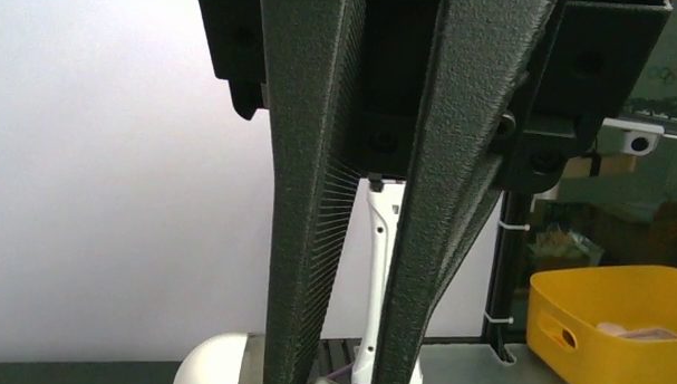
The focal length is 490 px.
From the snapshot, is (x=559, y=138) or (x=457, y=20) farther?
(x=559, y=138)

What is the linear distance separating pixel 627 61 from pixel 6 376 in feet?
2.722

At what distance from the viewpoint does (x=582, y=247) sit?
9.497 feet

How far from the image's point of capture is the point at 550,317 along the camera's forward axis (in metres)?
0.717

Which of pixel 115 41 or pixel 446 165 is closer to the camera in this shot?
pixel 446 165

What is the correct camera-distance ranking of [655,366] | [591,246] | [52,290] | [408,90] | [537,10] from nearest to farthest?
1. [537,10]
2. [408,90]
3. [655,366]
4. [52,290]
5. [591,246]

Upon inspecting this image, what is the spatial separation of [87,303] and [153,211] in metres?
0.184

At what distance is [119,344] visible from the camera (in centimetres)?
73.4

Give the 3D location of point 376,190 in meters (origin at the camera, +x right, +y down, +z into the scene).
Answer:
(0.032, -0.001, 0.432)

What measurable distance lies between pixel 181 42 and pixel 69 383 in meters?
0.504

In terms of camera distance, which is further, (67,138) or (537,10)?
(67,138)

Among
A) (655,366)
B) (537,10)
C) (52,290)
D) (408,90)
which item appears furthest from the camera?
(52,290)

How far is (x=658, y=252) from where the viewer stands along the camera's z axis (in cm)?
293.3

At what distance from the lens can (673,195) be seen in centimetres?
283.3

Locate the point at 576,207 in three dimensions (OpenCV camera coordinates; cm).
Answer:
(133.6, 8.9, 283.3)

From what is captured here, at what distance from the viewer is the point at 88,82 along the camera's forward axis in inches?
25.38

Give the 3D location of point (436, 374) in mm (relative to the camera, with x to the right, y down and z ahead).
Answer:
(146, 273, 719)

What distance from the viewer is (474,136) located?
7.6 centimetres

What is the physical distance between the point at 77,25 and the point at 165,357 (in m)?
0.506

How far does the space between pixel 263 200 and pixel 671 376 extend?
0.598 meters

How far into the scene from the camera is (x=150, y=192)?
69.1 centimetres

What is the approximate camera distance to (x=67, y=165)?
2.184 ft

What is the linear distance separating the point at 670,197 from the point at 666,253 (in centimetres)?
35.2
